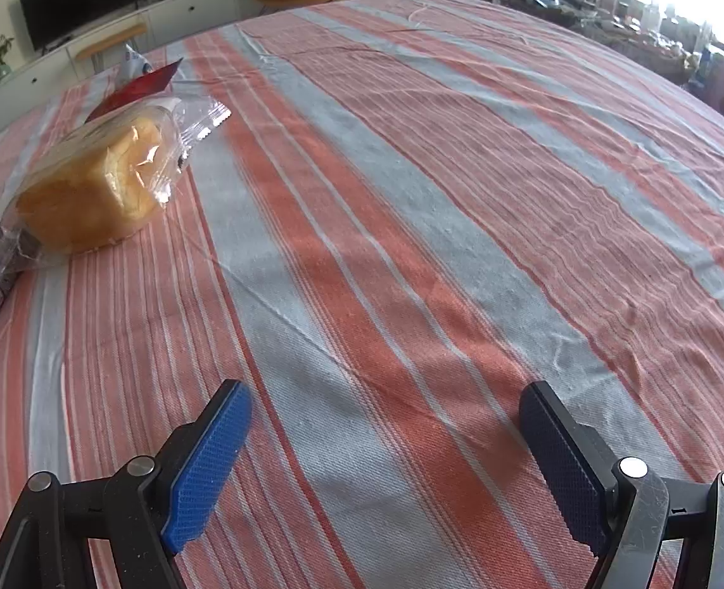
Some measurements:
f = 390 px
Along the camera's viewing axis, the spot at pixel column 469, row 369 is 12.5 centimetres out.
The distance between the lens and the spot at pixel column 610, row 282 is 14.2 centimetres.
Taking depth into account, the spot at pixel column 565, row 328 and the spot at pixel column 469, row 369 are 4.2 centimetres apart.
The real-world distance between the spot at pixel column 496, row 576 and the spot at pixel column 83, row 472 is approximately 13.9 centimetres.
The camera depth at the spot at pixel column 139, row 150 is 15.6 centimetres.
The distance of the spot at pixel column 139, row 150 from the spot at pixel column 610, row 282 is about 22.2 centimetres.
Looking at the spot at pixel column 197, row 437 and the spot at pixel column 83, row 472, the camera sits closer to the spot at pixel column 197, row 437.
In this photo, of the spot at pixel column 565, row 328 and the spot at pixel column 496, row 576, the one closer to the camera is the spot at pixel column 496, row 576.
